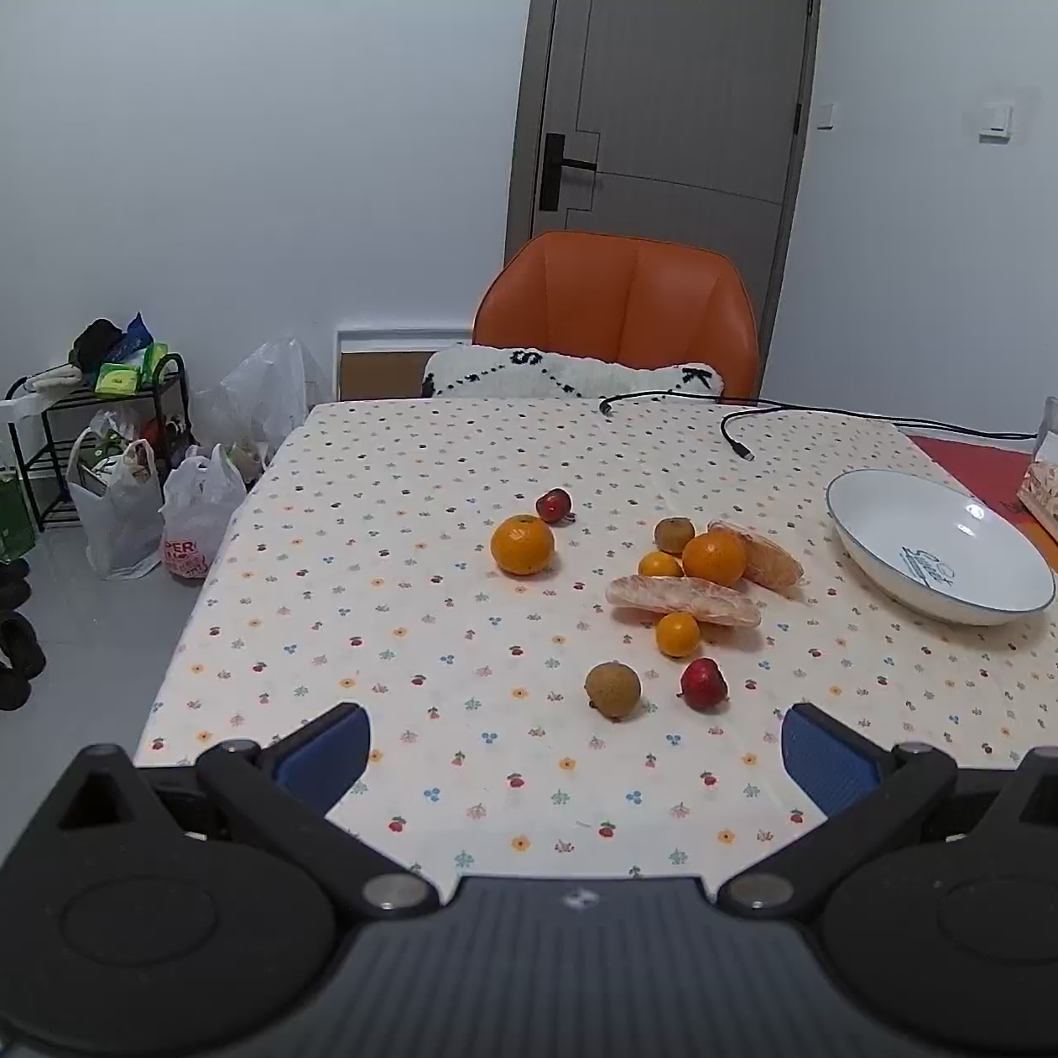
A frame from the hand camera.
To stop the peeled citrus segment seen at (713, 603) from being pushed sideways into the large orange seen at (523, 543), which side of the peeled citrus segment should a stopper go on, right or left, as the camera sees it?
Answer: Left.
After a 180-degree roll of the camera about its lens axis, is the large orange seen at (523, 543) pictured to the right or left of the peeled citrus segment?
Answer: Right.
